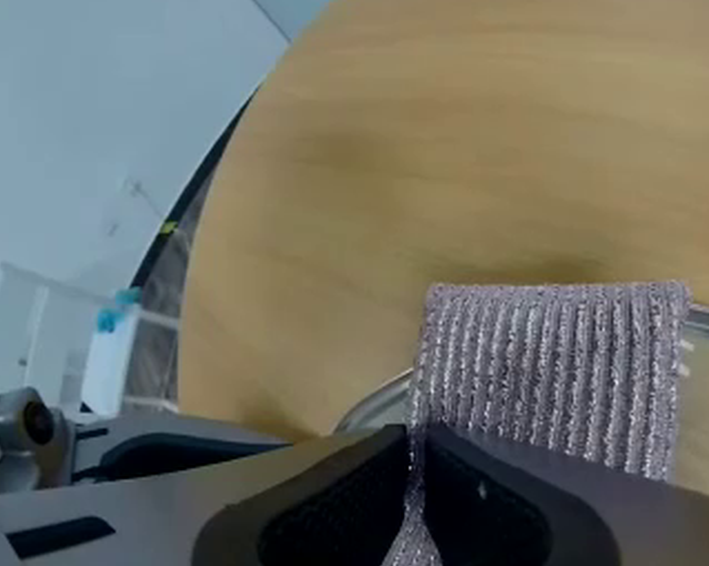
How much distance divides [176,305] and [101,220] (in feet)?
2.041

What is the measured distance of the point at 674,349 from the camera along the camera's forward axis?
0.072m

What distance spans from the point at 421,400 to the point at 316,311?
0.305 ft

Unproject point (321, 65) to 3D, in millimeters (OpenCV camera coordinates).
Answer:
(-38, -211, 294)

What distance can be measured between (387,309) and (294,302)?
0.066m

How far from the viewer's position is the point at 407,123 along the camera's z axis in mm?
204

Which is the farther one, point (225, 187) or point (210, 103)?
point (210, 103)

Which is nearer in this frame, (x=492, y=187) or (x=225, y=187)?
(x=492, y=187)

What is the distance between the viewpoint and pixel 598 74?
0.140m

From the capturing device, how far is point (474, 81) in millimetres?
186

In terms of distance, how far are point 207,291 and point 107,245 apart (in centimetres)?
195.2

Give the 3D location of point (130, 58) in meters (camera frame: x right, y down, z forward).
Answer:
(-1.046, -0.977, 1.229)

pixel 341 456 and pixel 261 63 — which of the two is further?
pixel 261 63

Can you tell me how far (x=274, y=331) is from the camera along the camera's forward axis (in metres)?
0.210

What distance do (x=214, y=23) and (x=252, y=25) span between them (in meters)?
0.183

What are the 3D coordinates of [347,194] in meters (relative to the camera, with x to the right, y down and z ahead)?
(-0.005, -0.057, 0.212)

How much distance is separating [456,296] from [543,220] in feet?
0.204

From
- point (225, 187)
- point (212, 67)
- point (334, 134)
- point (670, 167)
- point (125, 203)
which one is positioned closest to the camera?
point (670, 167)

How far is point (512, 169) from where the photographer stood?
0.154 meters

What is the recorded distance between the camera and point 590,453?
86mm

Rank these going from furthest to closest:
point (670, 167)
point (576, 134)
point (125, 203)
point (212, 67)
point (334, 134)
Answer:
1. point (125, 203)
2. point (212, 67)
3. point (334, 134)
4. point (576, 134)
5. point (670, 167)

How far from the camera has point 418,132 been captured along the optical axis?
0.197 metres

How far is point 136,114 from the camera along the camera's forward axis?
1414mm
